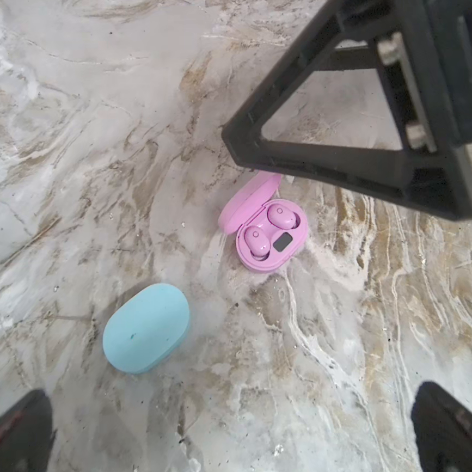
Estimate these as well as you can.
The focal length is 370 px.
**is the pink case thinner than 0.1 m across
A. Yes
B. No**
A

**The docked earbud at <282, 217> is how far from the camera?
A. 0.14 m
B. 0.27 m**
B

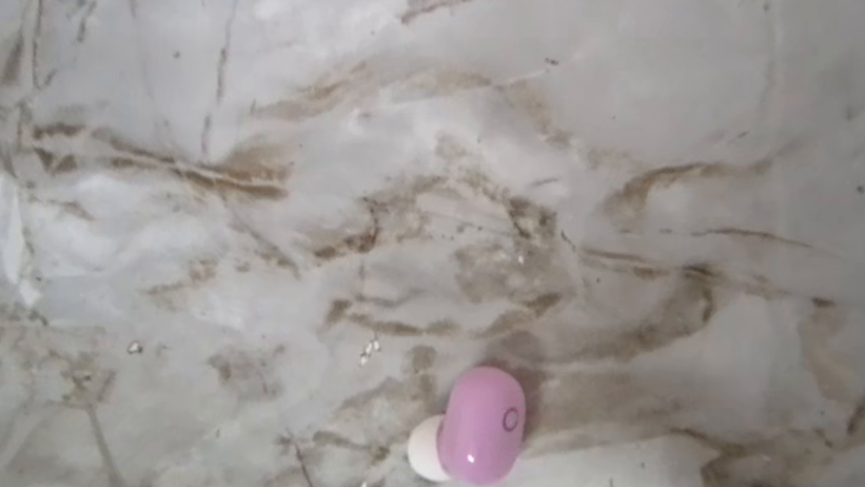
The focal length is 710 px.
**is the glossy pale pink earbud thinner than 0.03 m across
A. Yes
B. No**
A

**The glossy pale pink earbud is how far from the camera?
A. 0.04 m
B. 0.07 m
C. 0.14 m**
C

